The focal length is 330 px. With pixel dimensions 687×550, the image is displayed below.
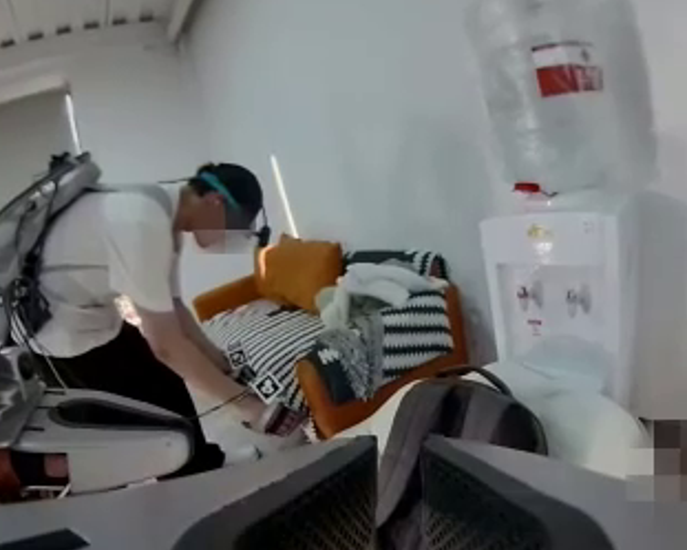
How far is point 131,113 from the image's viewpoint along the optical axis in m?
2.334

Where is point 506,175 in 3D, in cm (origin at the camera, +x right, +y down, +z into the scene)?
(36.6, -22.9, 68.1)

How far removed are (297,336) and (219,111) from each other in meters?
1.803

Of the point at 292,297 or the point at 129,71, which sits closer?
the point at 292,297

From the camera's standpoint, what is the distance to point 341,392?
0.876m

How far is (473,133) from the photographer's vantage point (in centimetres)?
91.6

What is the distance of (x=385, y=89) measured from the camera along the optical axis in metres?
1.121

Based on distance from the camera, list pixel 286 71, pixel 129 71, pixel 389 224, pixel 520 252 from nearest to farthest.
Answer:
pixel 520 252
pixel 389 224
pixel 286 71
pixel 129 71

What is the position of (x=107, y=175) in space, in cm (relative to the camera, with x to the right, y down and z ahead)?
(-182.0, -73.6, 230.1)

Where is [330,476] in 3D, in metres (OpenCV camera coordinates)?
(-0.005, 0.052, 0.080)

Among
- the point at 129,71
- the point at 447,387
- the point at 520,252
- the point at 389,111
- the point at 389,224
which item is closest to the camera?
the point at 447,387

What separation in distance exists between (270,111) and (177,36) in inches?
64.21

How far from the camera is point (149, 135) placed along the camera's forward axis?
95.07 inches

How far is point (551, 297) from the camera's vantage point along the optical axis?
23.76 inches

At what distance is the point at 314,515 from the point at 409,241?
126.1 centimetres

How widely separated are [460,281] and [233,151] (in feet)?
6.210

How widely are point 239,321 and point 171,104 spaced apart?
1.898 metres

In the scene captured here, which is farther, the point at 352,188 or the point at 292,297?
the point at 292,297

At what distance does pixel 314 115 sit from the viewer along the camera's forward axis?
147.9cm

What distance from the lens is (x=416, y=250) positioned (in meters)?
1.277

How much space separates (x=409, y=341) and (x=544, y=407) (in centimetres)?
48.3

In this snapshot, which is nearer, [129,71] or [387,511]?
[387,511]

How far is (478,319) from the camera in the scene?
114.5 cm
